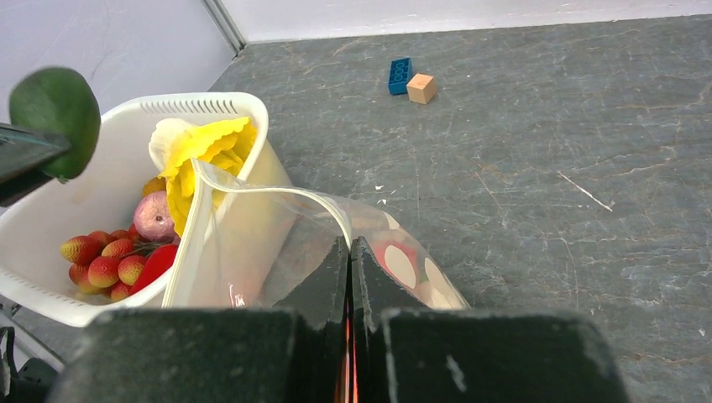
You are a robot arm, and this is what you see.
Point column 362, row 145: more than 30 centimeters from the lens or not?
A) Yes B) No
A
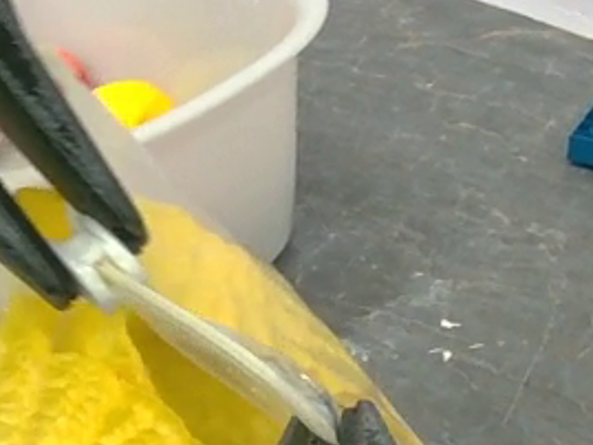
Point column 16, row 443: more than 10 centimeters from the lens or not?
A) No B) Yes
B
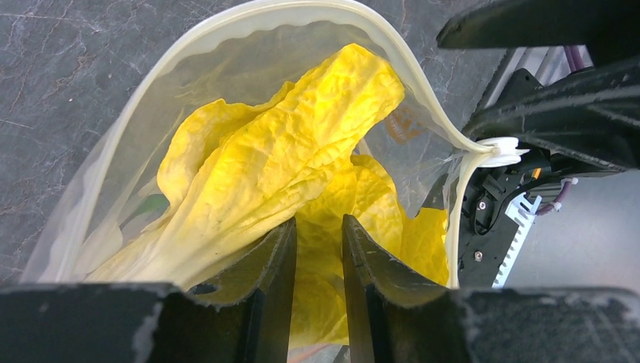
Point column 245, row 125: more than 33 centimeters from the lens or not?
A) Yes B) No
B
